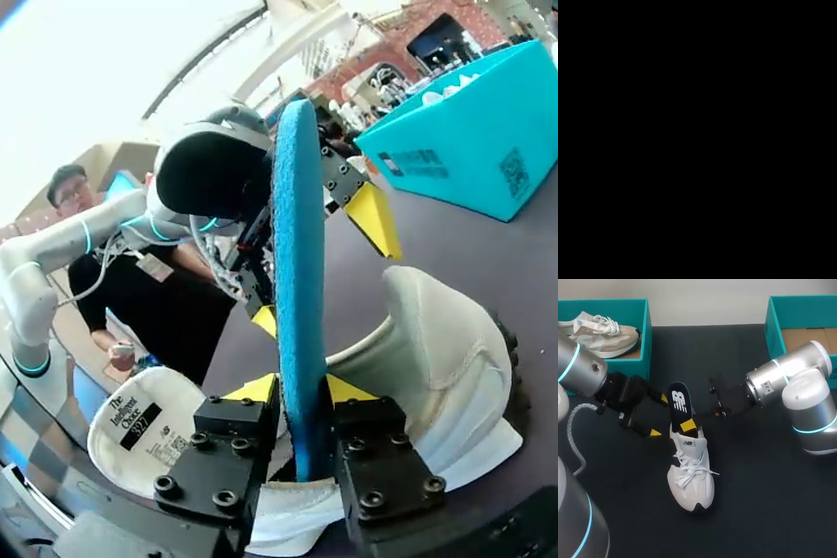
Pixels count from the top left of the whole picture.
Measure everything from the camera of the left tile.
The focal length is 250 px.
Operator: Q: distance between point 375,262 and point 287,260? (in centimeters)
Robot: 30.1 centimetres.
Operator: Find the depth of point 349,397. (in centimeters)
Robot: 8.2 centimetres.
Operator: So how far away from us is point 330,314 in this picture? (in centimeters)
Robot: 34.4 centimetres.
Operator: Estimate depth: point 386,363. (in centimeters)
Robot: 11.0 centimetres.
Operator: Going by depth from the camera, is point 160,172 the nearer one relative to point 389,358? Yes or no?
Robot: No.
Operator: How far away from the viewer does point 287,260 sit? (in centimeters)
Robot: 7.6 centimetres.
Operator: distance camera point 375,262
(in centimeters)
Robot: 34.2 centimetres.
